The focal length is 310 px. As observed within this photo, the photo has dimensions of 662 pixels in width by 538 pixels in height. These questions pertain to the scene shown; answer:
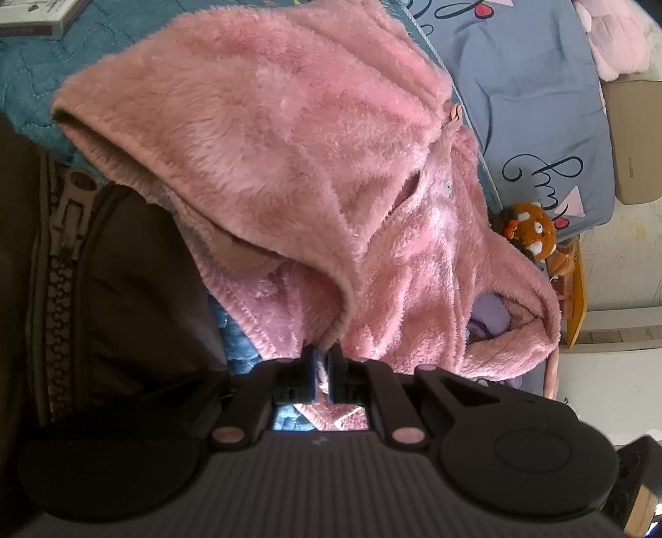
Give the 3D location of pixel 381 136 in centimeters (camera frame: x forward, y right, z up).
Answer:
(24.6, 5.4, 11.6)

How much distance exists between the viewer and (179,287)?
0.374ft

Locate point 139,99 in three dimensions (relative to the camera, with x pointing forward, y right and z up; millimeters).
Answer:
(81, -62, 59)

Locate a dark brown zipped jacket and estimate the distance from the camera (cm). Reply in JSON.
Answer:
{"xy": [124, 269], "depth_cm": 9.1}

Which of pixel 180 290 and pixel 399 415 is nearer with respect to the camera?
pixel 399 415

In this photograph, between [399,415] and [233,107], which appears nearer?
[399,415]

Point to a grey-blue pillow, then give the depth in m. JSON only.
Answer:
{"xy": [530, 104], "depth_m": 0.510}

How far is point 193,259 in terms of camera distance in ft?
0.409

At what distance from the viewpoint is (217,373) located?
0.285 feet

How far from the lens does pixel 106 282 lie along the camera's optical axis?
0.083m

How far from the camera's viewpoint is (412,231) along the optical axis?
272 mm

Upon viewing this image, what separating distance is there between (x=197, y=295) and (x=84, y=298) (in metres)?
0.055

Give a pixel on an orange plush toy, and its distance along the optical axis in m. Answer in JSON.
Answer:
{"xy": [532, 232], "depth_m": 0.589}

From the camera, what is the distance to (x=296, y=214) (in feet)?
0.391

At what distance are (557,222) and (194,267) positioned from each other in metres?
0.910

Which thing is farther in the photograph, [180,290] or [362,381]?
[180,290]

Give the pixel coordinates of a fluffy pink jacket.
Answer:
[290, 145]

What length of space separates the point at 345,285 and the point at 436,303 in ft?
0.748

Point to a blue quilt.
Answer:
[62,75]

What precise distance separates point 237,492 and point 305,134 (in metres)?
0.188

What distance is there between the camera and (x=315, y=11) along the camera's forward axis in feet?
0.601

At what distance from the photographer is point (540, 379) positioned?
52.2 cm
